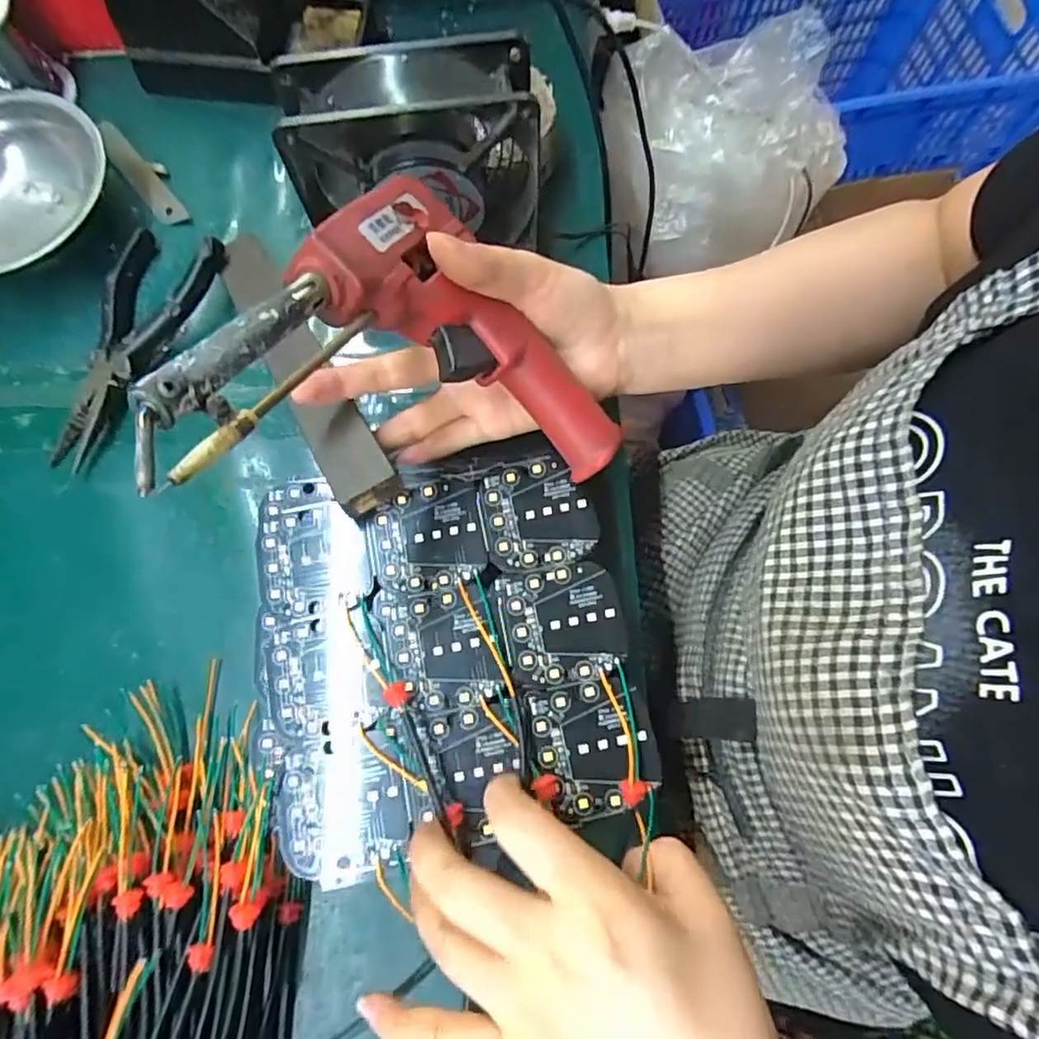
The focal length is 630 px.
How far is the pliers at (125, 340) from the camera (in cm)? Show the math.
Opposite edges: (221, 241), (74, 472)
Physical size across the line of sight ≈ 15.6 cm
Size in the image = √((221 − 74)² + (472 − 241)²) = 274 px
Distance from the camera = focal length × physical size ÷ size in the image = 630 × 15.6 ÷ 274 = 35.9 cm
